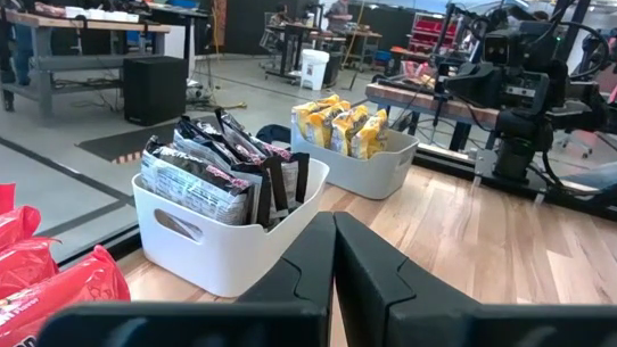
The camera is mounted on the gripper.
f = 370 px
- Pixel (531,140) further away than pixel (16,97)?
= No.
- So how far away from us is pixel (486,34) in this picture? Give it in cm. Roughly is fine. Just the number.
= 58
- From this vantage point, how far off is pixel (11,207)? Give it in cm. Roughly is fine. Just the number.
= 22
- Pixel (132,129) is how far from the camera? Give it in cm. Roughly is fine. Just the number.
= 324
- Is it more than 17 cm from the camera to pixel (227,288)?
= Yes.
- Depth of pixel (457,279) from the viewer? Give it in cm. Roughly is fine. Just the number.
= 41
